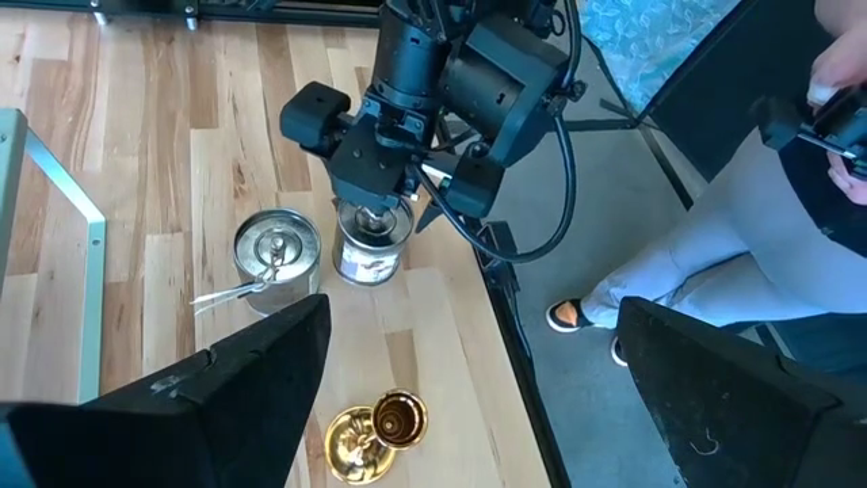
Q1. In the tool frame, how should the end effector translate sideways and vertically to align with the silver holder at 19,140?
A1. 31.8 centimetres left, 2.0 centimetres up

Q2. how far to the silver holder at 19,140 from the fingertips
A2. 39.4 centimetres

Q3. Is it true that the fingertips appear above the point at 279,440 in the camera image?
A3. yes

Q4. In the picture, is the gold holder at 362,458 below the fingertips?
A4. yes

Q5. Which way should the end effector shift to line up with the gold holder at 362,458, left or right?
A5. left

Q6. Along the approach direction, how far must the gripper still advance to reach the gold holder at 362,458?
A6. 21.9 centimetres

